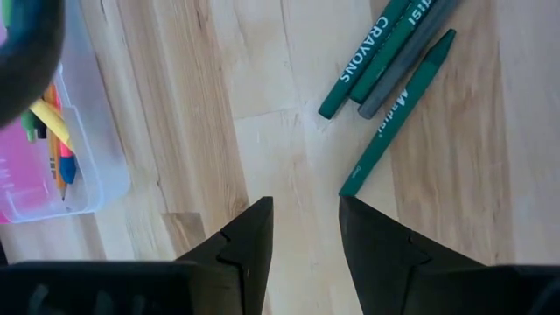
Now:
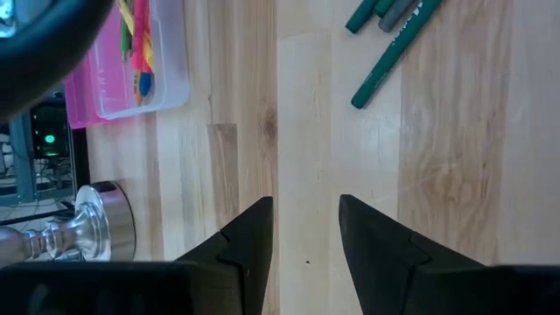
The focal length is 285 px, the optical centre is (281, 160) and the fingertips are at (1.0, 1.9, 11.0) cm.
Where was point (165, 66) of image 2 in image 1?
[93, 152]
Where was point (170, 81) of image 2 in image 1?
[103, 169]
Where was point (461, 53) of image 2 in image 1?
[454, 140]
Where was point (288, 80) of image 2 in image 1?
[255, 166]
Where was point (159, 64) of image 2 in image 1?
[84, 151]
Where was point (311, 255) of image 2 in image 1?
out of view
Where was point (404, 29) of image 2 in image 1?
[390, 119]
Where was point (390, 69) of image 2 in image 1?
[378, 160]
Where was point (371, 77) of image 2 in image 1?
[359, 171]
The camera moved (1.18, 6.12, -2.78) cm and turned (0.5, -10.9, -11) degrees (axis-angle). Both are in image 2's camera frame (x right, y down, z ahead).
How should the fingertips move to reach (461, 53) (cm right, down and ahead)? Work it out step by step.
Same point in image 1: (454, 140)
Lens distortion: small
Corrected for the turn = (454, 140) rotated by (-0.5, 10.9, 11) degrees = (539, 184)
Parallax in y = 184 - 53 = 131 px
Pixels from centre = 184 - 160 = 24 px
Depth = (focal length * move down - pixels from centre * move ahead) / parallax = (285 * 6.12 - 24 * (-2.78)) / 131 = (1744.2 - (-66.72)) / 131 = 1810.92 / 131 = 13.8 cm
Right of the camera ≈ 8.9 cm
Down from the camera ≈ -5.3 cm
Offset = (right, down, depth) - fingertips = (8.9, -5.3, 13.8) - (1.0, 1.9, 11.0) = (7.9, -7.2, 2.8) cm
Between the fingers? no
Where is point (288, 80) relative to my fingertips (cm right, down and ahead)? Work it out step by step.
Same point in image 1: (255, 166)
Lens distortion: small
Corrected for the turn = (255, 166) rotated by (-0.5, 10.9, 11) degrees = (308, 169)
Parallax in y = 169 - 80 = 89 px
Pixels from centre = 169 - 160 = 9 px
Depth = (focal length * move down - pixels from centre * move ahead) / parallax = (285 * 6.12 - 9 * (-2.78)) / 89 = (1744.2 - (-25.02)) / 89 = 1769.22 / 89 = 19.9 cm
Right of the camera = (x - centre x) * depth / focal length = (288 - 281) * 19.9 / 285 = 0.5 cm
Down from the camera = (y - centre y) * depth / focal length = (80 - 160) * 19.9 / 285 = -5.6 cm
Offset = (right, down, depth) - fingertips = (0.5, -5.6, 19.9) - (1.0, 1.9, 11.0) = (-0.5, -7.5, 8.9) cm
Between the fingers? no
